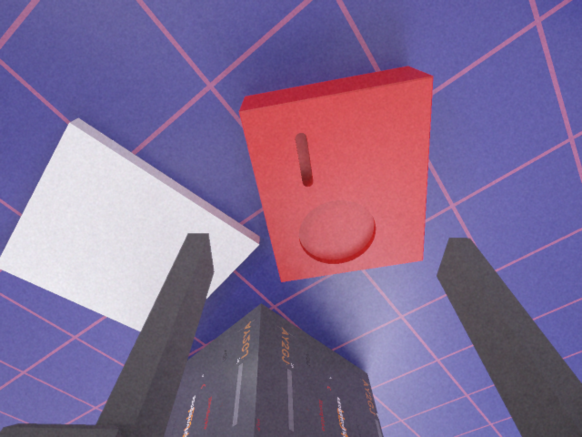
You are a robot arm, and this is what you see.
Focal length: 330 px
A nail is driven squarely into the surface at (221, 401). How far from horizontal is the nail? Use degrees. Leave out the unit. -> 0
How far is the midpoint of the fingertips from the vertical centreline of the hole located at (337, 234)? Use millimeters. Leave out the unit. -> 27
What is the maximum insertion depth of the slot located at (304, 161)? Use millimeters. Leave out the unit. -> 6
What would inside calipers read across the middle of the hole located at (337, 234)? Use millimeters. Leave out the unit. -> 34
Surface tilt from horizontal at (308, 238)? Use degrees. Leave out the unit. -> 0
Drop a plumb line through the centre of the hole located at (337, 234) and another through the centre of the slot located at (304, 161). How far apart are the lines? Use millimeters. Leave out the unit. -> 37
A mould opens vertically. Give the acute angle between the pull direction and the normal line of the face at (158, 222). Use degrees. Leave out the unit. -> 0
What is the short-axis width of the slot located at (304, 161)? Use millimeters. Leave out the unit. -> 4
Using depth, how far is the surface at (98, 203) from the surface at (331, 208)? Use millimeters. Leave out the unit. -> 107
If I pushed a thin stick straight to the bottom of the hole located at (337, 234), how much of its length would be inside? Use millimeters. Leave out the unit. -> 3
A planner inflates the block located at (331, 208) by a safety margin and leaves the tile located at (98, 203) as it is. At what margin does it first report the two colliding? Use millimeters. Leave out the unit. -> 9
